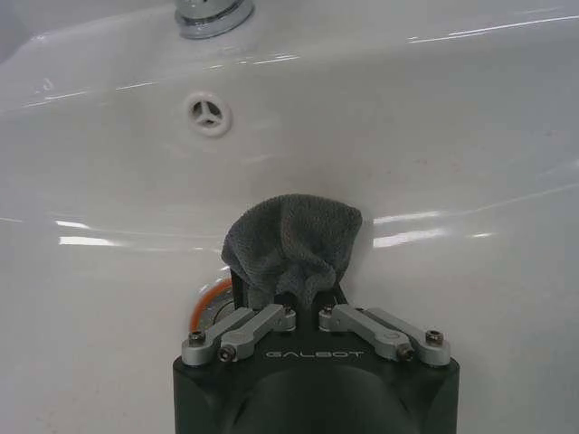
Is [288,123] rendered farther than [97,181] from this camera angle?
No

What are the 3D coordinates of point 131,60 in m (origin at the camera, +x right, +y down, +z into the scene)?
(-0.104, -0.108, 0.238)

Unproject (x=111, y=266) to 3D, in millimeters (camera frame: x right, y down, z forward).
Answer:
(-145, 40, 295)

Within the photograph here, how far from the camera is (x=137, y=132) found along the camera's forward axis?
24.2 centimetres

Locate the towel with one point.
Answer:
[294,245]

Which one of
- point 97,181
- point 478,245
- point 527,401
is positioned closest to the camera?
point 527,401

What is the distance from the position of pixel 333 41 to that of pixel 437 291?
16.4 centimetres

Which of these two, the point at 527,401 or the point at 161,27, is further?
the point at 161,27

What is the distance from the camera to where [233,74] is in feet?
0.684

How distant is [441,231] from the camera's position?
9.24 inches

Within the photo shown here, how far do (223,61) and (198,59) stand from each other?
0.064ft

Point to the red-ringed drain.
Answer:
(204, 303)

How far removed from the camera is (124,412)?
24.3 cm

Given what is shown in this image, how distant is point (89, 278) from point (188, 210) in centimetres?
11.0

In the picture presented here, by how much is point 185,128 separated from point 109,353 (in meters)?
0.180

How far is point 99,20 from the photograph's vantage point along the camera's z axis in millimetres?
284

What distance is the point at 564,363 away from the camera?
189 millimetres

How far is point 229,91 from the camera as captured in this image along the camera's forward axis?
0.700 ft

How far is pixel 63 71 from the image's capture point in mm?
257
